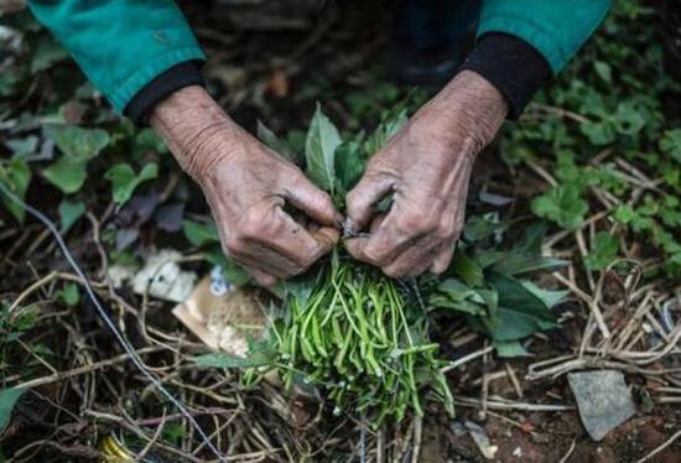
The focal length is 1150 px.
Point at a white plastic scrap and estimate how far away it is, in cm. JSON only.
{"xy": [165, 277], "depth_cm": 118.0}
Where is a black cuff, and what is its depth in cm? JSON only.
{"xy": [509, 68], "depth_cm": 98.7}
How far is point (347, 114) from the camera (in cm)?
136.4
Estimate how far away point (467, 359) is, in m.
1.082
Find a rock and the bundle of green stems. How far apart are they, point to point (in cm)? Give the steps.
Rock: pixel (602, 400), depth ≈ 105.0 cm
Bundle of green stems: pixel (359, 342), depth ≈ 98.0 cm
Difference in the image plane ≈ 23.1 cm
Depth difference = 105.0 − 98.0 = 7.0 cm
Straight-line distance = √(difference in the image plane² + depth difference²) = √(23.1² + 7.0²) = 24.1 cm
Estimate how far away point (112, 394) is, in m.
1.096
